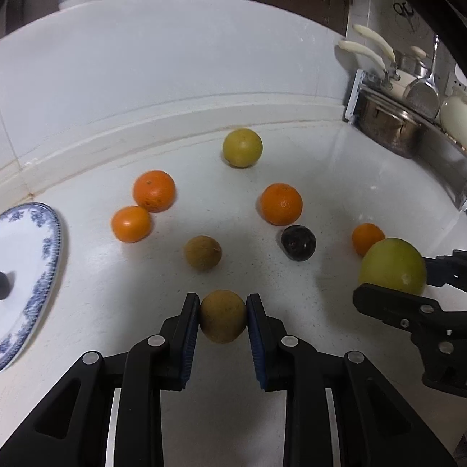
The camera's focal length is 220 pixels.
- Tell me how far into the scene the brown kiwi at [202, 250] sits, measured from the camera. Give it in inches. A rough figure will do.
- 6in.
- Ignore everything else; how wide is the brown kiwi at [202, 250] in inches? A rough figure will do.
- 1in.
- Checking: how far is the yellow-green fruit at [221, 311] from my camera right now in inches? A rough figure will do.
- 4in.
